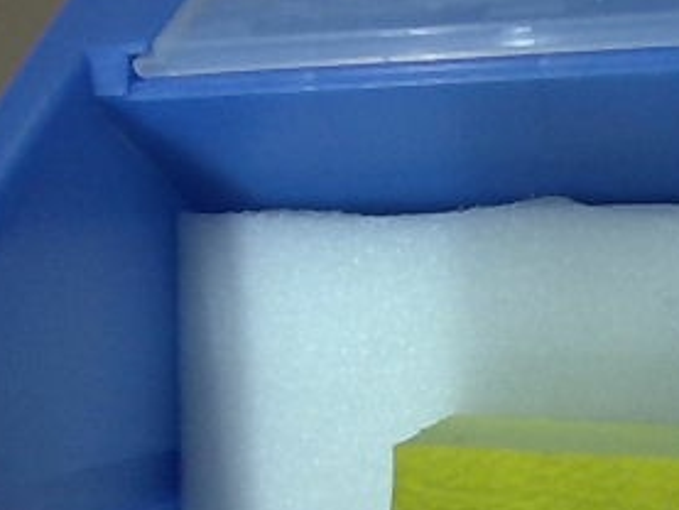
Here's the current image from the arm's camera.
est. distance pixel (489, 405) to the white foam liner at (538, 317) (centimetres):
2.1
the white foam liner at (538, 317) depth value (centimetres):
23.5
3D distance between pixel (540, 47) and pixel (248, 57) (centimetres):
5.3
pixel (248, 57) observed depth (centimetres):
21.4
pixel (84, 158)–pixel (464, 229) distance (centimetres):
7.6
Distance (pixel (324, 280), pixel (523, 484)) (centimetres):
7.6
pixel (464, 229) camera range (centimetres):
24.0
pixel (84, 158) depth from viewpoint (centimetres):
21.9
